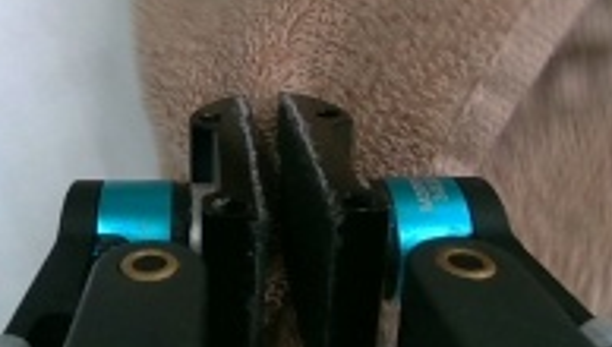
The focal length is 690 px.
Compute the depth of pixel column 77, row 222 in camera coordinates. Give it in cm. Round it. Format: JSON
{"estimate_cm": 8}

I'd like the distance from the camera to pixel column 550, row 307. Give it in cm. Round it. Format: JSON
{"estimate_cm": 7}

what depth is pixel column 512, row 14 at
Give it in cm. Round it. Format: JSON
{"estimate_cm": 12}

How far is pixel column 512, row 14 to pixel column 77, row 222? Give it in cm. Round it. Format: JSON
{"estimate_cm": 8}

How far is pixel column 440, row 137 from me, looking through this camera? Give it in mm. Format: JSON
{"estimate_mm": 111}

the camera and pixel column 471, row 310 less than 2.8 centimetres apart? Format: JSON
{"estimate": false}

